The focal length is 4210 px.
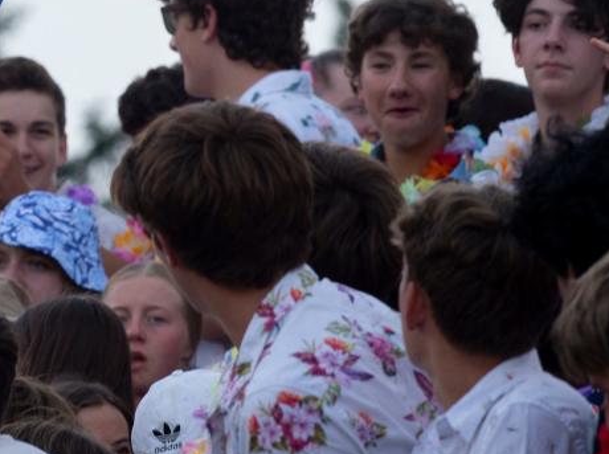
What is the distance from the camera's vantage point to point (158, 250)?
29.4 ft

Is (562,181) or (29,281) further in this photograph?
(29,281)

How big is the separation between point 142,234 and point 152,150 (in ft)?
29.1

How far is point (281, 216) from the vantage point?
341 inches

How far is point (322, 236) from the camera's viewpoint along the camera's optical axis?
378 inches

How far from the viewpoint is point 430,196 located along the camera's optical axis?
27.5 feet

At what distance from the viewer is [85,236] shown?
1653cm

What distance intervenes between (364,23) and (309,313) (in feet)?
23.0

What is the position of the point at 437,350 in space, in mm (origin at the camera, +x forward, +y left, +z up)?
(8270, -261, -241)

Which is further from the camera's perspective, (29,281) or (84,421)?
(29,281)

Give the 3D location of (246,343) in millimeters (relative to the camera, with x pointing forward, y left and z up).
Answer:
(8596, 118, -238)

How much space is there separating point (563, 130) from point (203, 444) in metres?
1.34

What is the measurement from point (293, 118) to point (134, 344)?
0.96 m

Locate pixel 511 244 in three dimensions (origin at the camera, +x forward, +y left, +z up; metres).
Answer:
(8.19, -0.40, -0.03)

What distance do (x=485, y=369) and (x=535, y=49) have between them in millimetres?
5907

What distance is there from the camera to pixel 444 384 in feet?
27.2

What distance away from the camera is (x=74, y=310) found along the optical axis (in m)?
13.4

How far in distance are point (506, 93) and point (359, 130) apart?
8.71 feet

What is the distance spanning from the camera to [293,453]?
317 inches

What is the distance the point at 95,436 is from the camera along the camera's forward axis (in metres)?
11.8

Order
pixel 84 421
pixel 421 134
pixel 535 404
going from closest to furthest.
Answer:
1. pixel 535 404
2. pixel 84 421
3. pixel 421 134

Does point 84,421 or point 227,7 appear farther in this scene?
point 227,7

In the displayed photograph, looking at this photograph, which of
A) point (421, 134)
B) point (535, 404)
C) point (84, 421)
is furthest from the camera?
point (421, 134)
